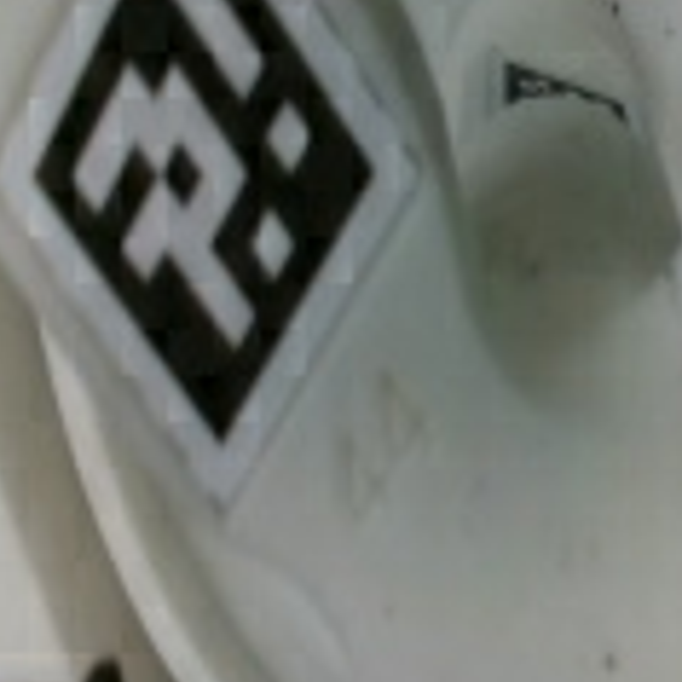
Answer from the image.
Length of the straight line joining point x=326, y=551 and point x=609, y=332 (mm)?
roughly 28 millimeters
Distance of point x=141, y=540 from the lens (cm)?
roughly 21.6 centimeters
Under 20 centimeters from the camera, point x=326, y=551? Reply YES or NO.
YES
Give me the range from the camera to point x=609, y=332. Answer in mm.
roughly 75 millimeters
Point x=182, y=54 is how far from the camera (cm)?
roughly 7.6 centimeters
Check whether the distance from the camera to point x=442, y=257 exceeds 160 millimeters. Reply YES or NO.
NO
